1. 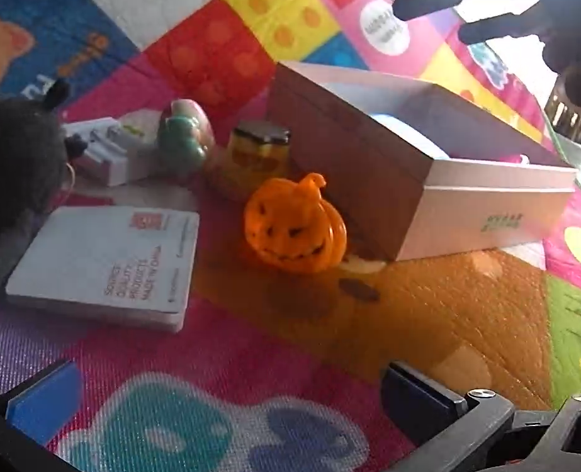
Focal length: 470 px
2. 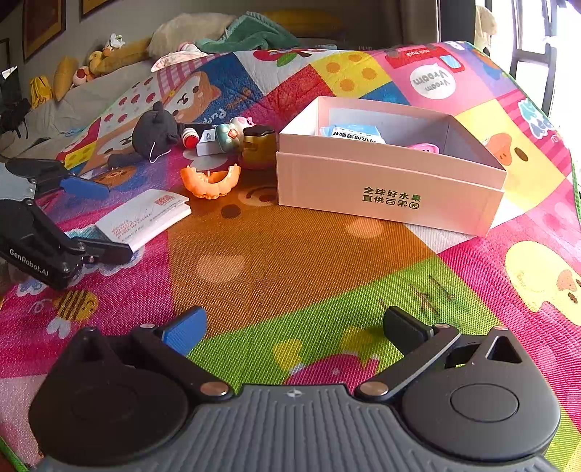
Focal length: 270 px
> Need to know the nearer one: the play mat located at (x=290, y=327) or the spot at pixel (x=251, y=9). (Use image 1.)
The play mat located at (x=290, y=327)
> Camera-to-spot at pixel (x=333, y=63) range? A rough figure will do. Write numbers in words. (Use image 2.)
Thirty-seven centimetres
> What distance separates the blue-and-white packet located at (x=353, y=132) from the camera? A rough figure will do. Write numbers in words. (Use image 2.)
Twenty-seven centimetres
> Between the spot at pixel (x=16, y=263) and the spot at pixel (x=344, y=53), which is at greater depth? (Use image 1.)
The spot at pixel (x=344, y=53)
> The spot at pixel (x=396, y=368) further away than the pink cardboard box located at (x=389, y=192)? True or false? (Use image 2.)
False
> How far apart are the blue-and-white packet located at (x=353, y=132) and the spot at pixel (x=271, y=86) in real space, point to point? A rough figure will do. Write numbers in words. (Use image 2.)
Twenty-four centimetres
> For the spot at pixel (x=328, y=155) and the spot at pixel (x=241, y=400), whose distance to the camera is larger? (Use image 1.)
The spot at pixel (x=328, y=155)
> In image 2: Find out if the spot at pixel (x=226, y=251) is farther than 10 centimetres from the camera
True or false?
True
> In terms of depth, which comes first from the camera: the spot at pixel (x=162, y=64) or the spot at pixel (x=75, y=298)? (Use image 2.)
The spot at pixel (x=75, y=298)
